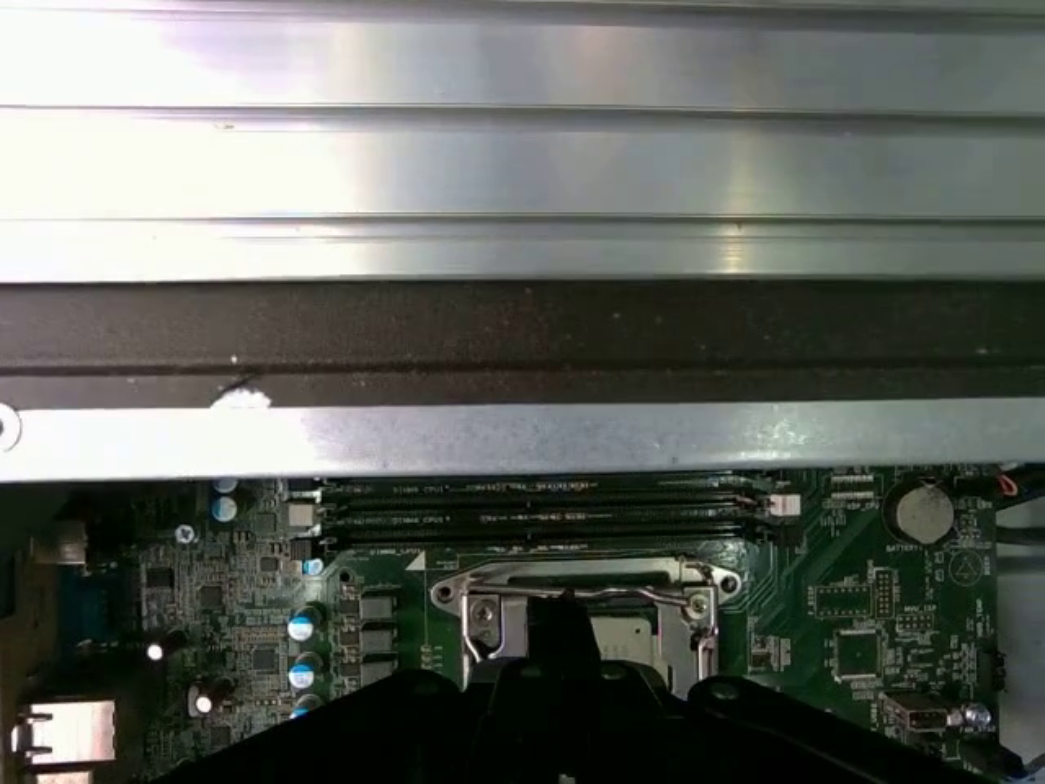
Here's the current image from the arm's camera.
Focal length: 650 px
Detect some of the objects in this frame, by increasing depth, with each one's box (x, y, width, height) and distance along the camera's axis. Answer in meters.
1. cylindrical capacitor: [145, 629, 44, 33]; 0.198 m
2. cylindrical capacitor: [211, 495, 27, 28]; 0.198 m
3. cylindrical capacitor: [194, 676, 41, 39]; 0.198 m
4. cylindrical capacitor: [287, 652, 36, 39]; 0.199 m
5. cylindrical capacitor: [287, 604, 35, 38]; 0.199 m
6. cylindrical capacitor: [291, 694, 32, 25]; 0.205 m
7. black RAM slot: [333, 501, 425, 33]; 0.210 m
8. black RAM slot: [325, 519, 449, 31]; 0.210 m
9. black RAM slot: [323, 474, 448, 37]; 0.213 m
10. green motherboard: [108, 467, 893, 310]; 0.219 m
11. cylindrical capacitor: [962, 702, 32, 30]; 0.220 m

